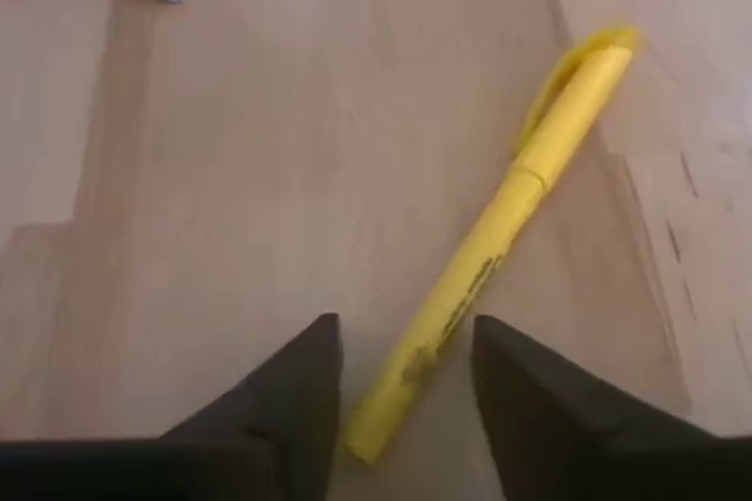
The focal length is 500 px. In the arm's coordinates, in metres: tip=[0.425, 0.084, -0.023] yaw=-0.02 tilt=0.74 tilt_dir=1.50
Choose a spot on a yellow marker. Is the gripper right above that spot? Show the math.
Yellow marker: at (506, 227)
Going straight down, the gripper lands at: (410, 336)
Offset right in the image: about 0.019 m
Offset up in the image: about 0.018 m
Image right, in the arm's axes = (cos(yaw), sin(yaw)) = (cos(-0.02), sin(-0.02)) = (1.000, -0.020)
Image up, in the arm's axes = (-sin(yaw), cos(yaw)) = (0.020, 1.000)
Move = offset right * image right + offset up * image up = 0.019 * (1.000, -0.020) + 0.018 * (0.020, 1.000) = (0.019, 0.018) m
New position = tip + move = (0.425, 0.084) + (0.019, 0.018) = (0.444, 0.102) m
Distance to move = sqrt(0.019^2 + 0.018^2) = 0.026 m
Lined up (within 0.02 m)? 0.026 >= 0.02, so no
